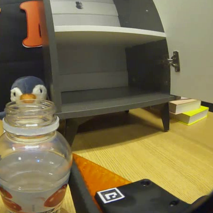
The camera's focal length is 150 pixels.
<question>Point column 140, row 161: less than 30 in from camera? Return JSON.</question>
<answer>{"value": true}</answer>
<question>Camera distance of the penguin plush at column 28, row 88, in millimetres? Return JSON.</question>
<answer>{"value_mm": 332}</answer>
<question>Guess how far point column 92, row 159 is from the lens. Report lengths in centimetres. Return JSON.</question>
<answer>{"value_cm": 36.4}</answer>
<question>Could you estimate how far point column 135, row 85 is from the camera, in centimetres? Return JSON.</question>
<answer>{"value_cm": 64.6}</answer>
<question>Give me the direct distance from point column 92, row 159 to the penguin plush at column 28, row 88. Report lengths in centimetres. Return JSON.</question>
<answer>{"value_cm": 26.3}</answer>
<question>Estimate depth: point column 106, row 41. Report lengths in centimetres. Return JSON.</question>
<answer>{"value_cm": 46.5}</answer>
